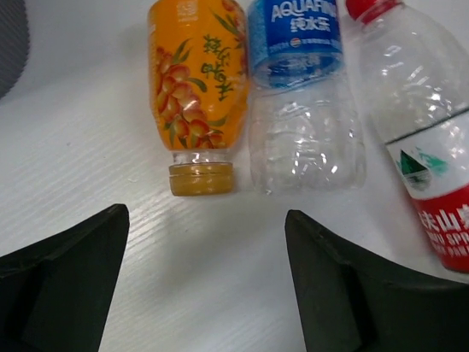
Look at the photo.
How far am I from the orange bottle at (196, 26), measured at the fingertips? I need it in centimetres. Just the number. 11.0
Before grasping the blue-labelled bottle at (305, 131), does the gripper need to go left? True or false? false
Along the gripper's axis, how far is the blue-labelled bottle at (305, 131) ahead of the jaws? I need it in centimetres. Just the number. 6.9
